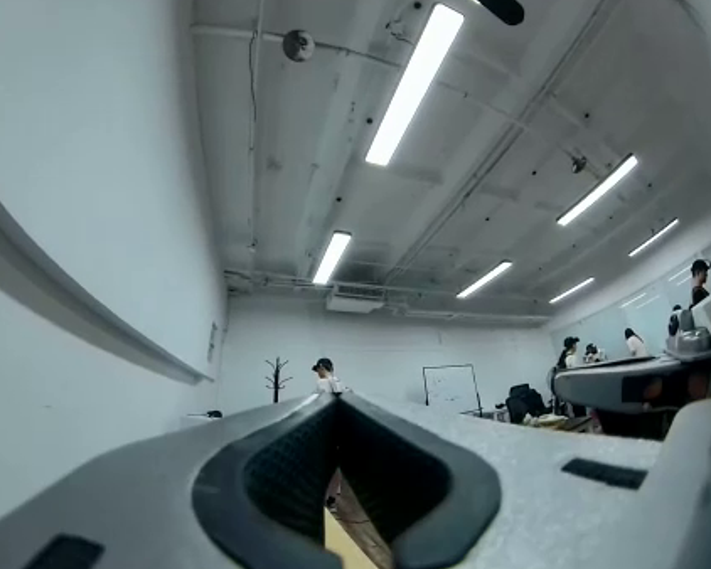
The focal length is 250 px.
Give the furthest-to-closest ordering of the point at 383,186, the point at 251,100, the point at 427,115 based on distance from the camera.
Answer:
the point at 383,186
the point at 427,115
the point at 251,100

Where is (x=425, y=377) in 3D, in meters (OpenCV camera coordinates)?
(1.285, 1.707, 4.527)

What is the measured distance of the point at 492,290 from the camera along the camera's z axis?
241.39 inches

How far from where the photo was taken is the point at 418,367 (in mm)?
5031

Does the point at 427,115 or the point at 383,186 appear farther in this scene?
the point at 383,186

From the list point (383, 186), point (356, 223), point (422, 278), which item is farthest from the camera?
point (422, 278)

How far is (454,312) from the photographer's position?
529.1cm

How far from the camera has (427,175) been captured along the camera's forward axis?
2.897 metres

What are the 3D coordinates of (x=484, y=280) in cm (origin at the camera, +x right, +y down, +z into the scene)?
(223.3, -5.6, 424.9)

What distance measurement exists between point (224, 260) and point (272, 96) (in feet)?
8.064

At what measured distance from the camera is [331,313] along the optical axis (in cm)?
489.7

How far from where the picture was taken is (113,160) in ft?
2.531

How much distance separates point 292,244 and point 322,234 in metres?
0.473

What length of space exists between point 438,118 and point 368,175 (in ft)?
3.251

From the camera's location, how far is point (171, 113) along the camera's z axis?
3.833 ft

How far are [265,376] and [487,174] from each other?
14.524ft

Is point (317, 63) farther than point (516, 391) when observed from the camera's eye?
No

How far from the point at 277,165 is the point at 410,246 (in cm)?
252.9

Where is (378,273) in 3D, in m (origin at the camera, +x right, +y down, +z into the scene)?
(0.436, -0.208, 4.889)

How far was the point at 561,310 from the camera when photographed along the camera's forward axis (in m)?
6.459

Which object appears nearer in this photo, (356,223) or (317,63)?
(317,63)

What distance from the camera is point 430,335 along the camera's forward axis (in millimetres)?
5449

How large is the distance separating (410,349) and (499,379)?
2.512m
